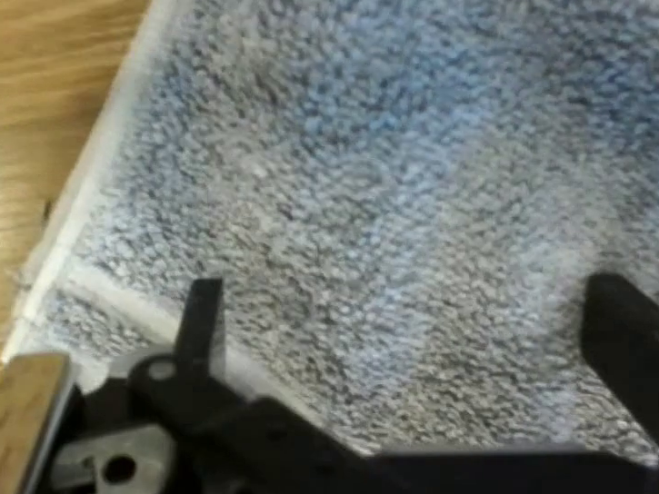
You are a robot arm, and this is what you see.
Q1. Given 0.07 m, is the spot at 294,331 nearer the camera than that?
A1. No

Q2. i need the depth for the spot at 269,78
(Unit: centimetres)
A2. It's about 14.7 cm away.

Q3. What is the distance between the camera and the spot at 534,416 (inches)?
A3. 7.0 in from the camera.

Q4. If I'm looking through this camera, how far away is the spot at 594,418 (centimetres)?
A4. I'd estimate 17.7 cm.

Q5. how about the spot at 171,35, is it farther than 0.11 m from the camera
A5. Yes

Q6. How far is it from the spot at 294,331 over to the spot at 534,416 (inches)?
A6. Straight line: 2.6 in.

